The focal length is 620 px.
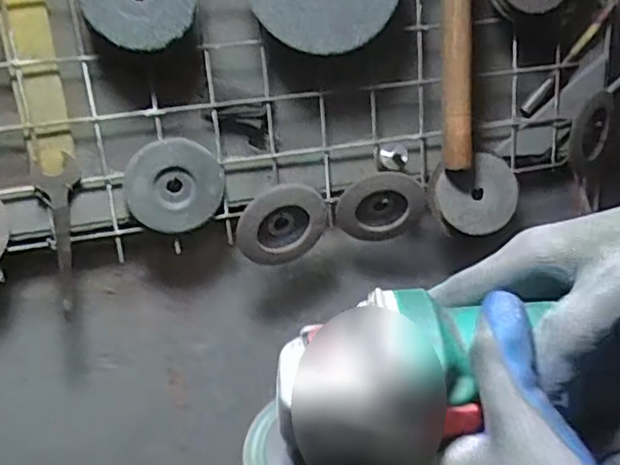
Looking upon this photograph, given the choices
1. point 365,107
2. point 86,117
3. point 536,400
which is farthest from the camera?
point 365,107

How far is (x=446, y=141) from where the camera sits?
630mm

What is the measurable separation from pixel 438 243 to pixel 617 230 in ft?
1.405

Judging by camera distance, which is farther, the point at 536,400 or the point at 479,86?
the point at 479,86

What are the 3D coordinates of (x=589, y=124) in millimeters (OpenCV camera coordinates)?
(295, -115, 661)

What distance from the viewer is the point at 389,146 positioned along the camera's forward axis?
0.643m

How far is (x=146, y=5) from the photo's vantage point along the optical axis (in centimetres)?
52.1

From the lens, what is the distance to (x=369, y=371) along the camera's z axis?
0.296 m

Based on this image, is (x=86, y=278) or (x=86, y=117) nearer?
(x=86, y=117)

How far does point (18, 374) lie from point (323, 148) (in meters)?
0.397

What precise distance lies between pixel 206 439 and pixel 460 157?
1.406ft

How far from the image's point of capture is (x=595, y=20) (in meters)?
0.664

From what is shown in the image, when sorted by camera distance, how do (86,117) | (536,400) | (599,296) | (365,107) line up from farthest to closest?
(365,107) → (86,117) → (599,296) → (536,400)

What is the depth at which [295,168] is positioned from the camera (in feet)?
2.076

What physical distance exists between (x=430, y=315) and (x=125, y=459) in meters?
0.526

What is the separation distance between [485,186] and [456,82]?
121 mm

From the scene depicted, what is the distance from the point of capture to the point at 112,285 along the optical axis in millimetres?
660

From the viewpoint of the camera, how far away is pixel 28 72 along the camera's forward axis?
21.45 inches

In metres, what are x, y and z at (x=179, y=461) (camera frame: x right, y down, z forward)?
(-0.152, 0.266, 0.727)

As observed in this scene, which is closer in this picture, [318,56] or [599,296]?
[599,296]

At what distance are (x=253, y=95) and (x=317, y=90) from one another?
6.2 centimetres

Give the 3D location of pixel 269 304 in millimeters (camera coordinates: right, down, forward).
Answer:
(-46, 83, 723)

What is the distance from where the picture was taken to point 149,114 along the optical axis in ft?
1.897
